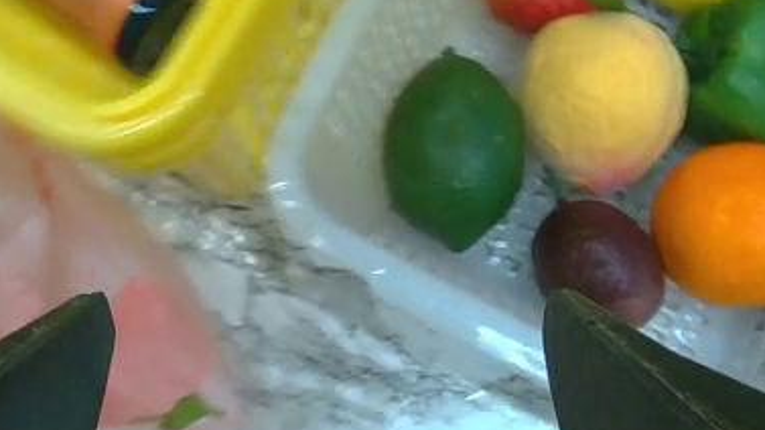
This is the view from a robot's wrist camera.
<question>Which side of the orange fruit near <741, 211> is its near side to the gripper, left or right, as the camera sees it?</question>
<answer>left</answer>
<question>If the orange fruit near <741, 211> were pushed sideways toward the image's middle, would it go left or right?</question>
<answer>left</answer>
